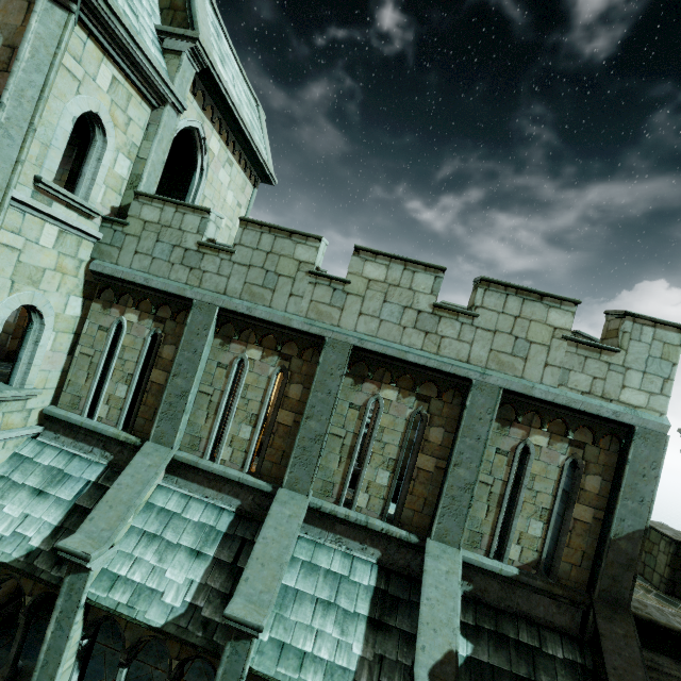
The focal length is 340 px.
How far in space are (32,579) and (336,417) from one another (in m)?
6.44

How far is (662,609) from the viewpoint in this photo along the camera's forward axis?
7.04 meters

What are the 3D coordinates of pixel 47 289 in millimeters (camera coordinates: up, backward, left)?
(1111, -7484, 6444)

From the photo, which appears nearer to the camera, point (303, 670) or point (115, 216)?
point (303, 670)

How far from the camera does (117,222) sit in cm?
825

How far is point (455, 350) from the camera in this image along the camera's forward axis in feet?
23.5

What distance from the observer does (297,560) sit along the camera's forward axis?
689cm

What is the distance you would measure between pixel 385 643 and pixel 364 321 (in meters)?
6.03

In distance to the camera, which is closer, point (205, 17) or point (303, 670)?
point (303, 670)

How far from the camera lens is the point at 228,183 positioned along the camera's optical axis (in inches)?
516

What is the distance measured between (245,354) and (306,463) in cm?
278

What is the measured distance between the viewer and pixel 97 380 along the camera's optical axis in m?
8.16

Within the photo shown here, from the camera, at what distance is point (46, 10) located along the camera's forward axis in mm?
6102

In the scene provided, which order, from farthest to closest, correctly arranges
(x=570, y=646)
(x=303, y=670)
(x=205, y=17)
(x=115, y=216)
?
(x=205, y=17)
(x=115, y=216)
(x=570, y=646)
(x=303, y=670)

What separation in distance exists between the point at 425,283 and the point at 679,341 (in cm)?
509

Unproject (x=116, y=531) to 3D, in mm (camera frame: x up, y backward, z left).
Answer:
(-3583, -6387, 4201)

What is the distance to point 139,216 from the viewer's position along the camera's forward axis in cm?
821

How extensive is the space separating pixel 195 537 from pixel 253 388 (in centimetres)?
320

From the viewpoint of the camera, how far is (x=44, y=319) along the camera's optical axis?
759cm

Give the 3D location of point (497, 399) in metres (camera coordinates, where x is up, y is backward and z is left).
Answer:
(-1.21, -6.97, -3.21)

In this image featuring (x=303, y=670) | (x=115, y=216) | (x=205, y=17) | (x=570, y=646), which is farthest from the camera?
(x=205, y=17)

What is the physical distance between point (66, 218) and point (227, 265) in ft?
11.2
